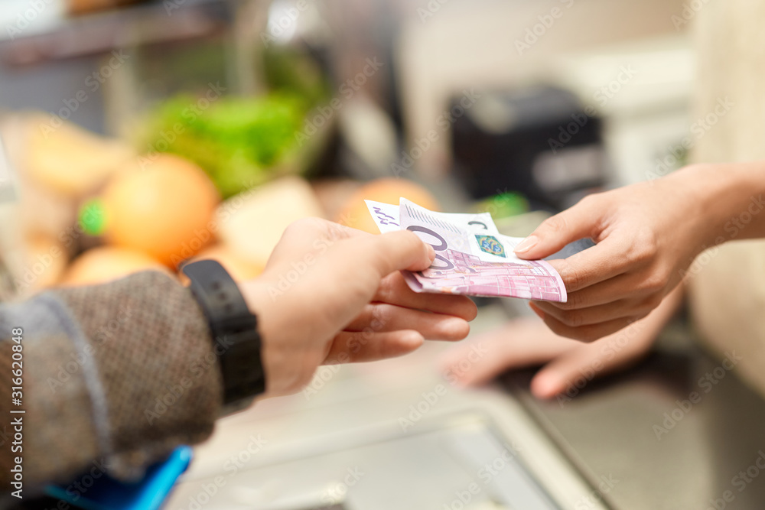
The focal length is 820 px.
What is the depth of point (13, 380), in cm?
33.8
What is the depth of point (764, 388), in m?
0.50
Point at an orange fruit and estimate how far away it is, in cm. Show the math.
Pixel: (161, 208)
Endpoints: (103, 206), (213, 211)
Span in the image = sqrt((213 - 103)^2 + (211 - 206)^2) = 110 px
True span: about 8.5 cm
Distance from the camera = focal length * true span / span in the image = 820 * 8.5 / 110 = 63.4 cm
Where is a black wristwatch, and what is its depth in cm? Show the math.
Pixel: (230, 333)
Endpoints: (207, 260), (250, 402)
Span in the image = sqrt((250 - 207)^2 + (402 - 260)^2) = 148 px
True span: about 6.2 cm
Distance from the camera = focal length * true span / span in the image = 820 * 6.2 / 148 = 34.4 cm
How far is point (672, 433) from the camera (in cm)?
47.2
